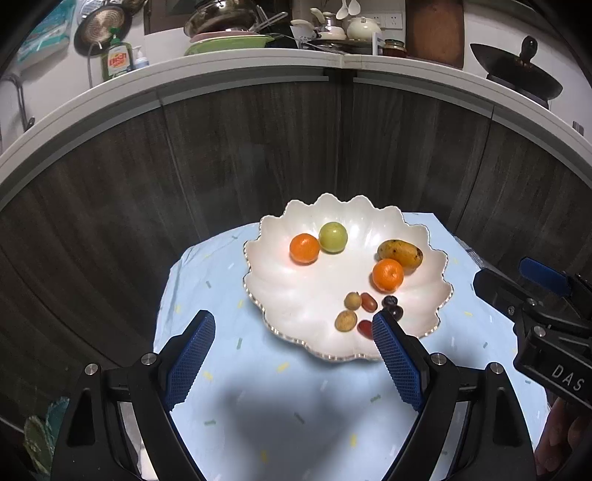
By my estimate, the white counter seen at x=258, y=62 is 29.9 cm from the camera.
Of the yellow mango seen at x=400, y=252 and the light blue cloth seen at x=281, y=414, the camera is farther from the yellow mango.
The green apple seen at x=333, y=236 is approximately 4.6 cm in width.
